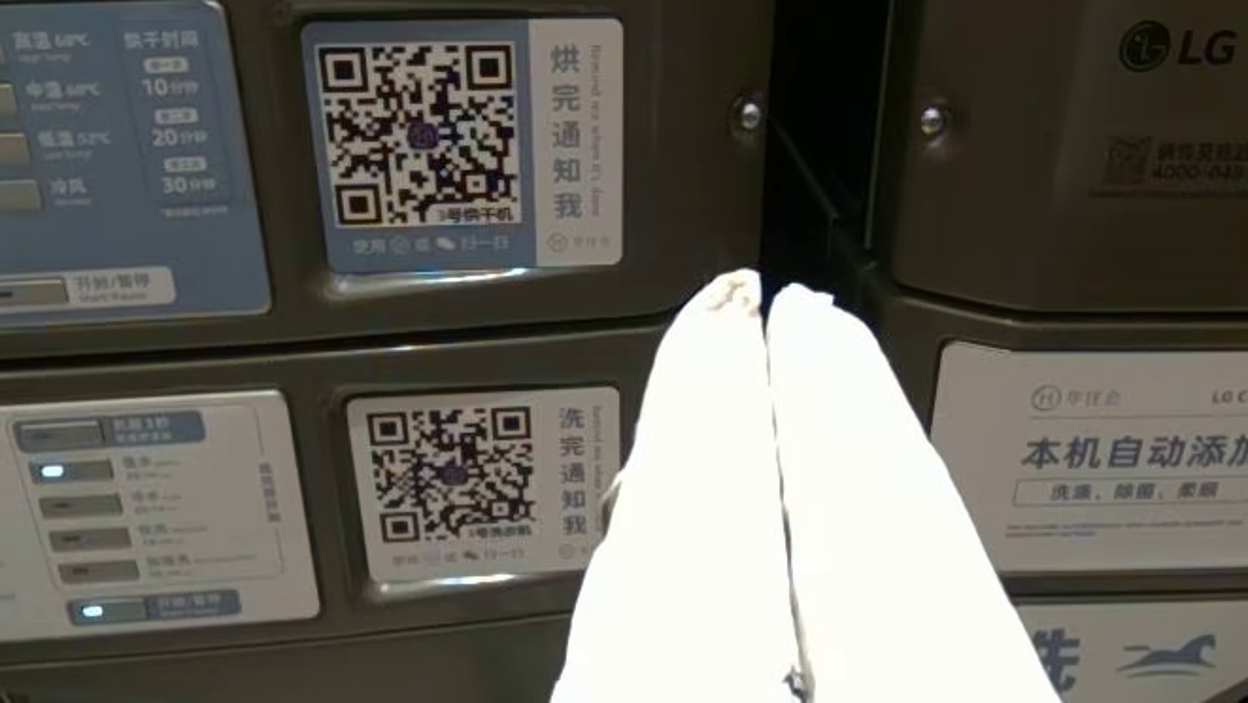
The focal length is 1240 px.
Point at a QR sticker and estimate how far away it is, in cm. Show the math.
Location: (418, 97)
Edges: (324, 137), (520, 131)
Size in pixels = sqrt((520 - 324)^2 + (137 - 131)^2) = 196 px
Real size: about 6.3 cm
Distance = focal length * real size / size in pixels = 1240 * 6.3 / 196 = 39.9 cm
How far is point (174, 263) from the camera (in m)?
0.41
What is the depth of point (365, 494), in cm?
47.4
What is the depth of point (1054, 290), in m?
0.45
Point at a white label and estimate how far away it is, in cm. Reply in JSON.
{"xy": [1165, 462], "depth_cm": 49.2}
